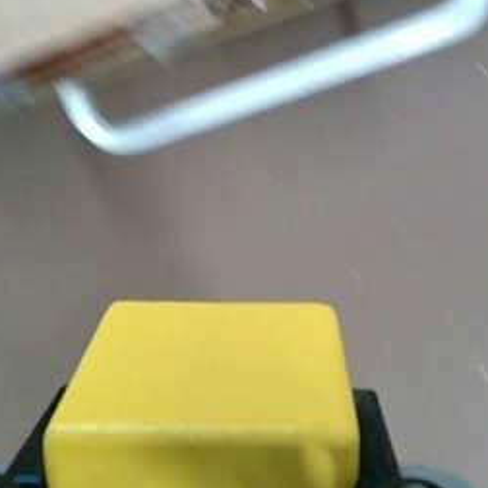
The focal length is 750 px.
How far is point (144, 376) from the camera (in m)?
0.13
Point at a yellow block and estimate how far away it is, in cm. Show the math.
Pixel: (200, 444)
Endpoints: (45, 460), (357, 460)
Size in pixels = 357 - 45 = 312 px
Actual size ≈ 5.0 cm
Distance from the camera = focal length · actual size / size in pixels = 750 · 5.0 / 312 = 12.0 cm
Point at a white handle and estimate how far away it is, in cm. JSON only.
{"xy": [454, 18], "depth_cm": 28.7}
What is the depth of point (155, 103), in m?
0.44
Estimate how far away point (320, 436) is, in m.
0.12
